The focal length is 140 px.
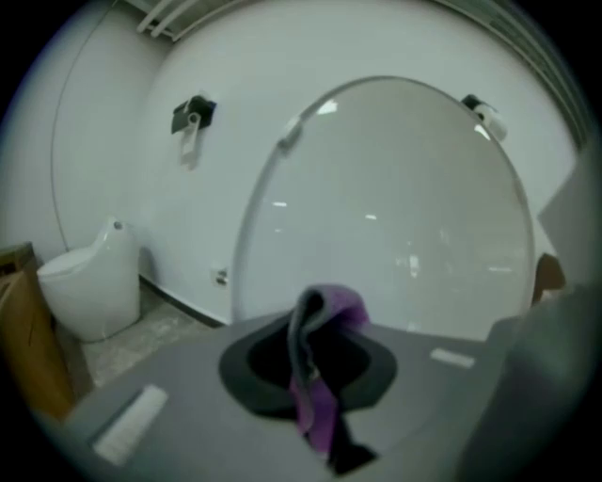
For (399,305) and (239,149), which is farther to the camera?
(239,149)

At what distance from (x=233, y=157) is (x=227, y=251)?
1.132 ft

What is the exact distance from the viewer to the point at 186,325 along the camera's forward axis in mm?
595

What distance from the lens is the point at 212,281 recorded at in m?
0.551

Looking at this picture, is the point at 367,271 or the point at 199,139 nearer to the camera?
the point at 367,271

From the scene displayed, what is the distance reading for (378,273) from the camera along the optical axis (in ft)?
0.367

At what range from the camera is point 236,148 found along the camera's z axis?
417 mm

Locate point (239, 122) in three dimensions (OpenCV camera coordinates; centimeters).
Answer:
(-22.5, -42.9, 39.6)

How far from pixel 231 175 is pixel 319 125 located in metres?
0.439

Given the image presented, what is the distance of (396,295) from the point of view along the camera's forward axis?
10.9 centimetres

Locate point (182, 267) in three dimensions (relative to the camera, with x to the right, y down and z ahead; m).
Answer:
(-0.614, 0.134, 0.592)

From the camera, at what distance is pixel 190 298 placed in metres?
0.626

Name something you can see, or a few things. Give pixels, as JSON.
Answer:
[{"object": "lid", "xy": [396, 207]}, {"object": "cloth", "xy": [324, 396]}]

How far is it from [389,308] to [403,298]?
0.016m

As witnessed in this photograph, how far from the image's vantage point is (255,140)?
39.8cm

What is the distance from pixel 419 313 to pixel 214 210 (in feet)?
1.999

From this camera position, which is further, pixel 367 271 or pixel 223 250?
pixel 223 250

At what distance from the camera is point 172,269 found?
0.620m
